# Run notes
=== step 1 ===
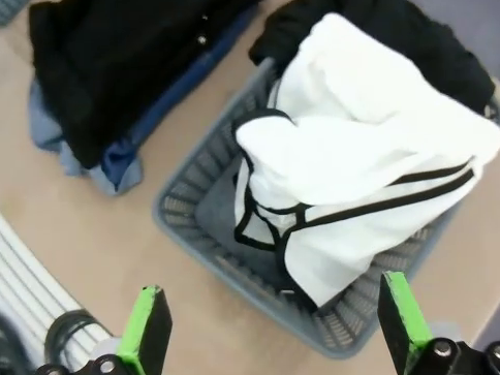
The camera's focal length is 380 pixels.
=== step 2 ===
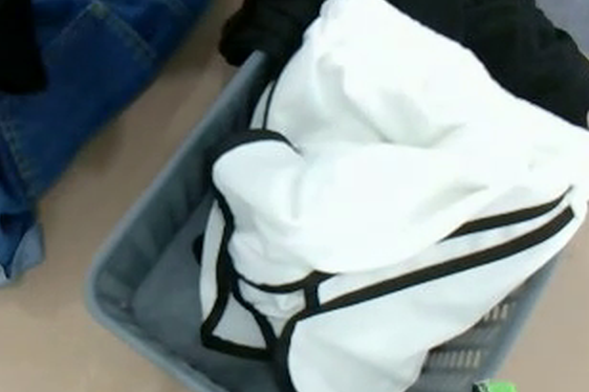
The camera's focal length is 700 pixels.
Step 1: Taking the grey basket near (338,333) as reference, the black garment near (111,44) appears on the left side in the photo.
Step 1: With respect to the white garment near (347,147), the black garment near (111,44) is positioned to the left in the frame.
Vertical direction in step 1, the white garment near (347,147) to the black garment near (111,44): up.
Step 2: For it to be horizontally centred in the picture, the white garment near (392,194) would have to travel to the left.
